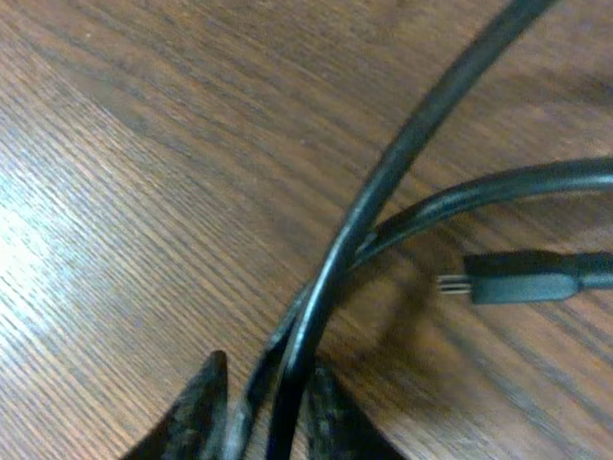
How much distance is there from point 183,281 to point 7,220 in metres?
0.059

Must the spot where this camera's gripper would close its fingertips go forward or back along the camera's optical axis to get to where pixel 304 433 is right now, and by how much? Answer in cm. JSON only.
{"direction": "back", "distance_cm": 3.0}

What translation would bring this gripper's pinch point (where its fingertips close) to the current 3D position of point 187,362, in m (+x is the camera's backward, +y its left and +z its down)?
(-0.015, 0.023, 0.001)

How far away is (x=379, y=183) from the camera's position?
0.100m

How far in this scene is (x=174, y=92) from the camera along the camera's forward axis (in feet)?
0.379

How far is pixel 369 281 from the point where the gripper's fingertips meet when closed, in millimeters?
35

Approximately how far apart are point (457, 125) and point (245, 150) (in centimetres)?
5.5

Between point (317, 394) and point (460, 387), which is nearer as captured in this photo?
point (317, 394)

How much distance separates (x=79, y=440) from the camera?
11.0cm

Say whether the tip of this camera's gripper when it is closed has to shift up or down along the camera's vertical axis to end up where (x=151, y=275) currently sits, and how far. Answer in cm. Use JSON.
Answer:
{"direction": "up", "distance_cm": 2.2}

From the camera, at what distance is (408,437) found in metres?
0.104

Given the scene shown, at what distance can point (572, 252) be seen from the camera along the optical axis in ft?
0.342

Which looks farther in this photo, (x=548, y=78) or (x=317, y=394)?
(x=548, y=78)

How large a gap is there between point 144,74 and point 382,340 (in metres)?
0.099

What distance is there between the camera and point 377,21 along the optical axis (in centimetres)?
11.2

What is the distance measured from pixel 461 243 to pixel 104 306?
0.319 ft

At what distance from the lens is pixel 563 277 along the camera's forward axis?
0.100 m

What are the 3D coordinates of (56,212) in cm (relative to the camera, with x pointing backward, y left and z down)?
(-11.6, 7.4, -0.5)

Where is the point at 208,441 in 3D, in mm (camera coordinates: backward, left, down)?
(-57, 14, 30)

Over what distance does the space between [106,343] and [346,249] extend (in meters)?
0.072

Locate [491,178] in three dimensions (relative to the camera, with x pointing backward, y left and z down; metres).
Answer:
(-0.103, -0.044, -0.012)

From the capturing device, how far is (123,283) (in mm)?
112

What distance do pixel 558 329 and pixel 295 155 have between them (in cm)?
7.7

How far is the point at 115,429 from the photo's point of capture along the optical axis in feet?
0.359
